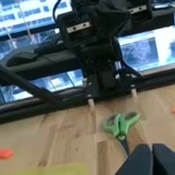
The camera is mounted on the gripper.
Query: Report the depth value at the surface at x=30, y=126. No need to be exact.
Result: It's about 74 centimeters away.
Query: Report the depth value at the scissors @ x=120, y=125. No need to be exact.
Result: It's about 60 centimeters away.
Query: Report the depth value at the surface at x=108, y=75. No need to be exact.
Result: It's about 75 centimeters away.
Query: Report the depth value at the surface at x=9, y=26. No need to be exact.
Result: It's about 276 centimeters away.
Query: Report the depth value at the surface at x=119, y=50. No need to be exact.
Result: It's about 71 centimeters away.
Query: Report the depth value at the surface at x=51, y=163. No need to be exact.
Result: It's about 53 centimeters away.
